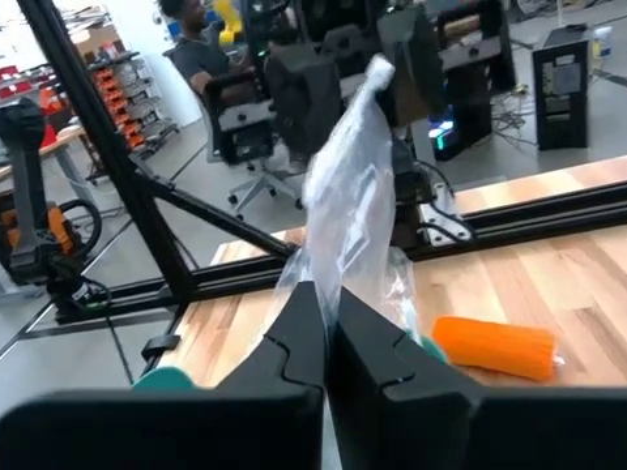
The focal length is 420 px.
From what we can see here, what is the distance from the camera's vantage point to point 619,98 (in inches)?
111.11

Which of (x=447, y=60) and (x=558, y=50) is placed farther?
(x=558, y=50)

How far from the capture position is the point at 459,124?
2.841 m

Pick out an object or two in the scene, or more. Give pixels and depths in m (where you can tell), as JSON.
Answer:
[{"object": "orange bandage", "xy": [494, 346], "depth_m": 0.404}, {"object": "bag", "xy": [353, 170]}]

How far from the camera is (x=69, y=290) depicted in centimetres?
73.6

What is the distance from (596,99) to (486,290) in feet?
9.999

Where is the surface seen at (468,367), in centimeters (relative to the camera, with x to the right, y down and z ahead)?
(15.4, 13.3, 43.6)

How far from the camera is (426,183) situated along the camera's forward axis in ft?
1.939

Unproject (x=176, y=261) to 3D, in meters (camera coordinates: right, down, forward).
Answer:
(-0.220, 0.043, 0.663)

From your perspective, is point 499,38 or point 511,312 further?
point 511,312

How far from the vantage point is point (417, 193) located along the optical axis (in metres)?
0.587

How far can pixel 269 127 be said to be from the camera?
27.0 cm

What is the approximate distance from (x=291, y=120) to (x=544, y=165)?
2490mm

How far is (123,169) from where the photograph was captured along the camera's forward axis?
1.909 ft

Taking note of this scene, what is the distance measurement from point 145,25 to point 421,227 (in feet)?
15.791

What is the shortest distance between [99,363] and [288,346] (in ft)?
7.449

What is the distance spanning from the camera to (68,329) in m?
2.362

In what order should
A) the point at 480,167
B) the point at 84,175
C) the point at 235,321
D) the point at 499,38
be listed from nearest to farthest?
the point at 499,38 < the point at 235,321 < the point at 480,167 < the point at 84,175
